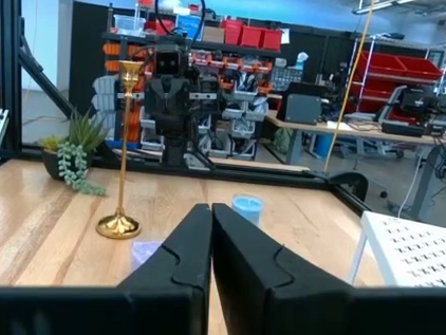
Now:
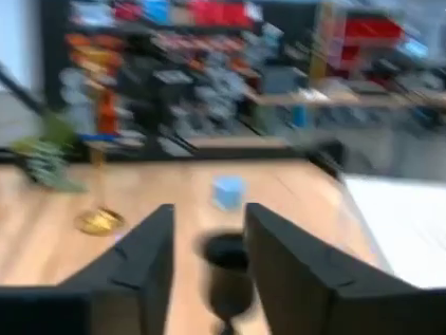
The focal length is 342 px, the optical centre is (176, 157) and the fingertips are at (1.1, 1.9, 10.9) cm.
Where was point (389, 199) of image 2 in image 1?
[409, 239]
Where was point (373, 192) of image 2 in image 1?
[395, 232]
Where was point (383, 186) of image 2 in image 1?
[405, 227]
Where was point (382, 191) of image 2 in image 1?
[404, 232]
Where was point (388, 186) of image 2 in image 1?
[410, 228]
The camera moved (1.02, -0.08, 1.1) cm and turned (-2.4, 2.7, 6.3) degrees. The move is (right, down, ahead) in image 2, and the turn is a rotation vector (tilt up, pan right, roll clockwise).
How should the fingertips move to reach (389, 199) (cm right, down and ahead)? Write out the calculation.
Same point in image 1: (409, 239)
Lens distortion: small
With the camera's turn undone = (409, 239) rotated by (2.4, -2.7, -6.3) degrees = (391, 198)
Disparity in x = 391 - 389 = 2 px, too small to triangulate
Depth by eye ≈ 27.7 cm
Right of the camera ≈ 17.5 cm
Down from the camera ≈ 3.4 cm
Offset = (right, down, depth) - fingertips = (17.5, 3.4, 27.7) - (1.1, 1.9, 10.9) = (16.4, 1.5, 16.8) cm
Between the fingers? no
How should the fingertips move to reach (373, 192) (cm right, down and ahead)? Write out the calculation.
Same point in image 1: (395, 232)
Lens distortion: small
With the camera's turn undone = (395, 232) rotated by (2.4, -2.7, -6.3) degrees = (377, 193)
Disparity in x = 377 - 373 = 4 px, too small to triangulate
Depth by eye ≈ 28.7 cm
Right of the camera ≈ 16.7 cm
Down from the camera ≈ 3.0 cm
Offset = (right, down, depth) - fingertips = (16.7, 3.0, 28.7) - (1.1, 1.9, 10.9) = (15.6, 1.1, 17.8) cm
Between the fingers? no
